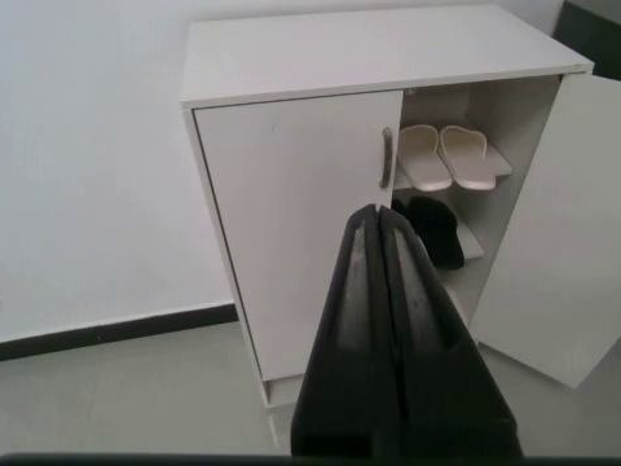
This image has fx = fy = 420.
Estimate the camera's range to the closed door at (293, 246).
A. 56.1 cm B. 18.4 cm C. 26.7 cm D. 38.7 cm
A
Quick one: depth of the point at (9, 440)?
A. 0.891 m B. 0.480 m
A
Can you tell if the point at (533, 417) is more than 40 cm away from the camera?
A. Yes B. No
A
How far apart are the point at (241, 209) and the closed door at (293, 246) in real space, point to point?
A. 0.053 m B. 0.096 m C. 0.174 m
B
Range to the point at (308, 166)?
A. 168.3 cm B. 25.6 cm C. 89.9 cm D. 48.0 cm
D
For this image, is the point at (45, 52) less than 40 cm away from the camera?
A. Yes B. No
B
